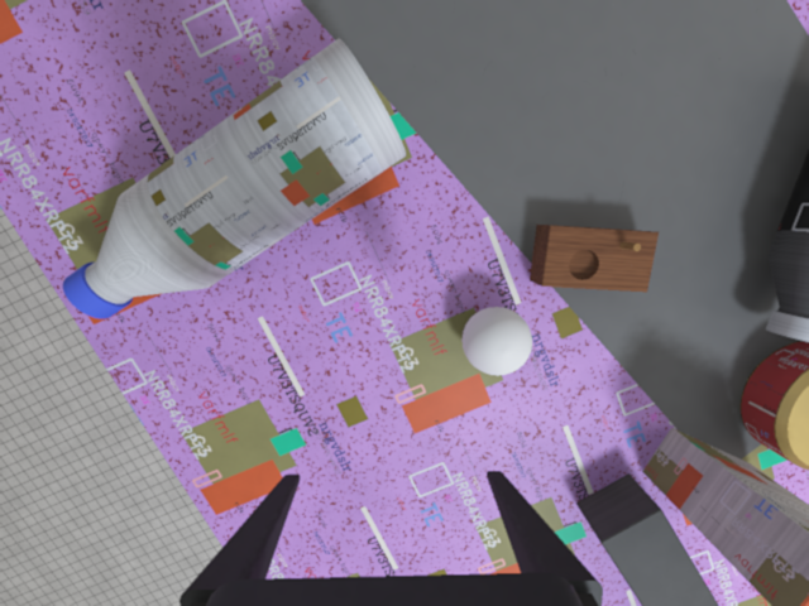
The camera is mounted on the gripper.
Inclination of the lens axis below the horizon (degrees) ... 77
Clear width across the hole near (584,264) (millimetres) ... 18
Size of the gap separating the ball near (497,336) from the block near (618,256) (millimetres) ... 22
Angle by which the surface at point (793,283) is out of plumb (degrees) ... 9
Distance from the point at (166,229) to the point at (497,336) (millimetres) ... 181
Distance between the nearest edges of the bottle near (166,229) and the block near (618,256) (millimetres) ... 93
